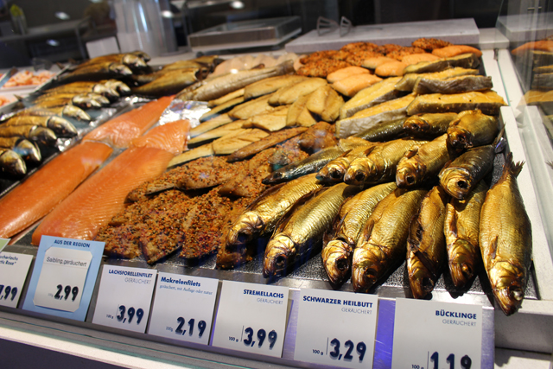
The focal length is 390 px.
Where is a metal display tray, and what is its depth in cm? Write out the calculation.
Position in the image: (245, 34)
Edge pixels: (188, 42), (301, 26)
Apparent size = sqrt((301 - 188)^2 + (42 - 26)^2) = 114 px
Actual size ≈ 36.0 cm
Depth = focal length * actual size / apparent size = 390 * 36.0 / 114 = 123.2 cm
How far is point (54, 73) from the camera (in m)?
1.403
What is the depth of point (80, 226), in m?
0.684
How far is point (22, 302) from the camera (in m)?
0.614
